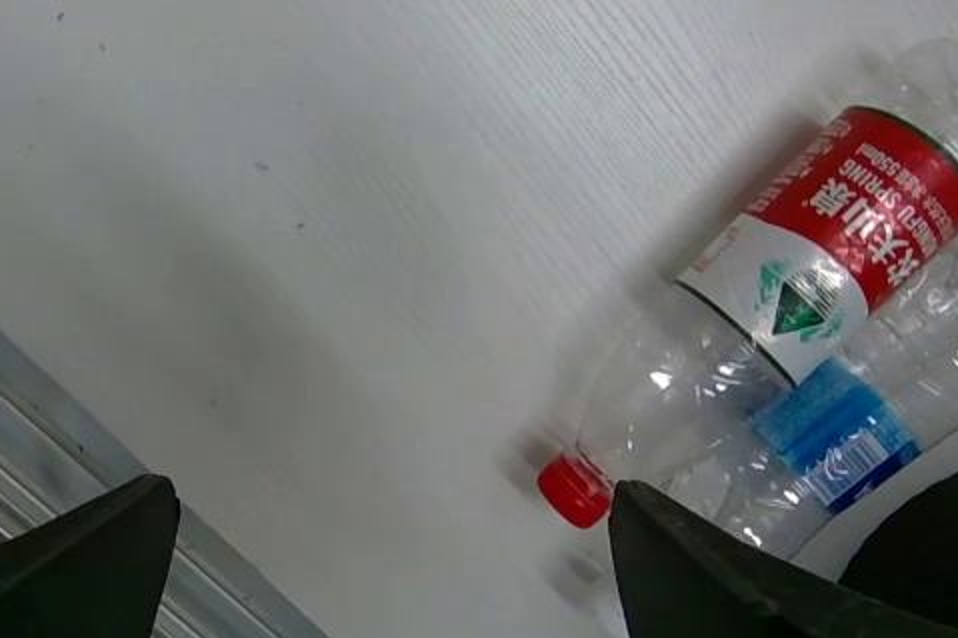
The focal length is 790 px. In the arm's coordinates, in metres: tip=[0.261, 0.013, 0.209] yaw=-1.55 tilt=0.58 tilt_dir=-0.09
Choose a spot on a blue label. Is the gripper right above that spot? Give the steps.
Blue label: at (835, 431)
Going straight down, the gripper lands at: (374, 306)
Error right in the picture ≈ 0.178 m
Error up in the picture ≈ -0.040 m
Picture right, in the arm's axes = (cos(yaw), sin(yaw)) = (cos(-1.55), sin(-1.55)) = (0.021, -1.000)
Picture up, in the arm's axes = (-sin(yaw), cos(yaw)) = (1.000, 0.021)
Move = error right × picture right + error up × picture up = 0.178 × (0.021, -1.000) + (-0.040) × (1.000, 0.021) = (-0.036, -0.179) m
Goal = tip + move = (0.261, 0.013) + (-0.036, -0.179) = (0.225, -0.166) m
Distance to move = √((-0.036)² + (-0.179)²) = 0.183 m
Lined up (within 0.02 m)? 0.183 ≥ 0.02, so no
